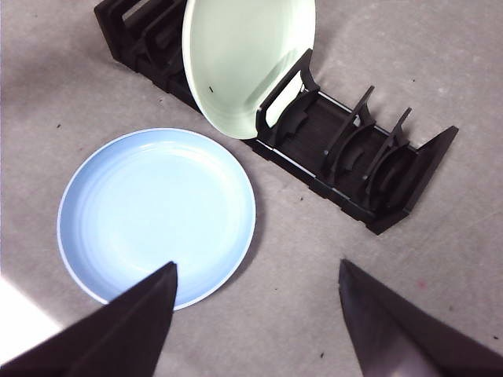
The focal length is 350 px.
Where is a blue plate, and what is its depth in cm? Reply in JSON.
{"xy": [161, 195], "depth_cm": 39.6}
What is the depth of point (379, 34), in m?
0.518
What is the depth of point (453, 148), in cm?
45.6
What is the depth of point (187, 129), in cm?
43.7
